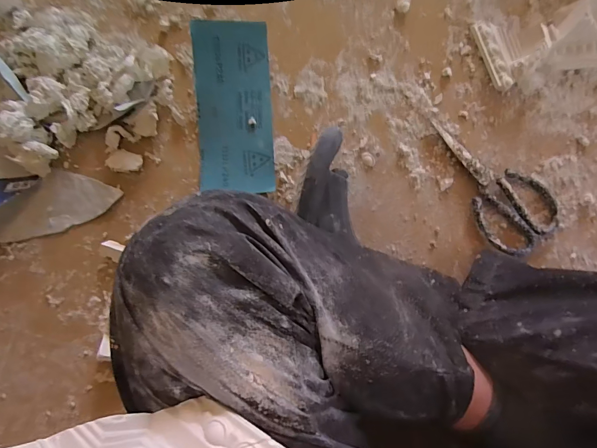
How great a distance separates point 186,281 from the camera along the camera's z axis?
0.217 meters

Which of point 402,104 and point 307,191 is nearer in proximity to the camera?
point 307,191

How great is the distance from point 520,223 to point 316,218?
0.924 feet

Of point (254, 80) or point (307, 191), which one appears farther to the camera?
point (254, 80)

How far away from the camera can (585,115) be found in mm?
476

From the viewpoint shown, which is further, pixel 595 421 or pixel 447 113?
pixel 447 113

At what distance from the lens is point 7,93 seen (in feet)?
1.635

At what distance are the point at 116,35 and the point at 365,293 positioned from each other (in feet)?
1.668

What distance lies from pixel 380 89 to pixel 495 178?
19.3cm

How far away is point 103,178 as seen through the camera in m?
0.490

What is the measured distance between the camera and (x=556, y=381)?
33.9 cm

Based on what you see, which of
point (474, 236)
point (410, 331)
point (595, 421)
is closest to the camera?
point (410, 331)

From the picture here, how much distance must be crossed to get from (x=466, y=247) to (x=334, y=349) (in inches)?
11.48

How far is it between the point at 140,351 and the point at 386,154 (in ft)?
1.232

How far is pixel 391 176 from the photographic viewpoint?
476 millimetres

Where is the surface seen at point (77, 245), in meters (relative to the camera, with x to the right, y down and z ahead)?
(-0.303, 0.030, 0.486)

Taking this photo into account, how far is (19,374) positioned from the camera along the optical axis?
18.67 inches

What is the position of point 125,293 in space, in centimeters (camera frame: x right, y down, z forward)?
(-11.1, 4.5, 22.9)

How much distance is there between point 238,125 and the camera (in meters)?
0.487

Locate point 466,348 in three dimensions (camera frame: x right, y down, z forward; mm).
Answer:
(177, 132, 374)

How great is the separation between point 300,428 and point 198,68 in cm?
44.5

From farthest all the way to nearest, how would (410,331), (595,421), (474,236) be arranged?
(474,236) → (595,421) → (410,331)

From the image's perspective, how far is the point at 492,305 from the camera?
0.382 metres
